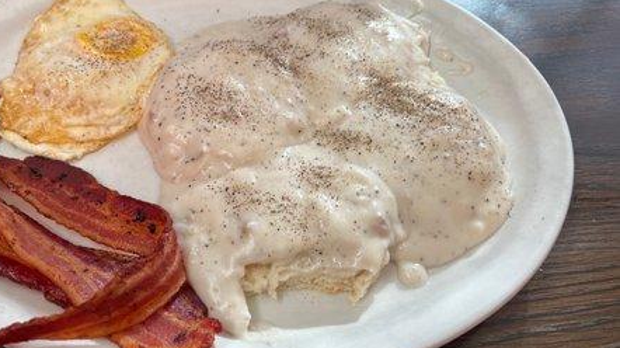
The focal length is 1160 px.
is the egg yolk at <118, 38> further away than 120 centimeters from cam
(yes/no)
no
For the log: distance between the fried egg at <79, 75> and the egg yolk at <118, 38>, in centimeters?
Close to 3.5 centimeters.
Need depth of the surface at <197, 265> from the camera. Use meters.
Somewhere near 0.500 meters.
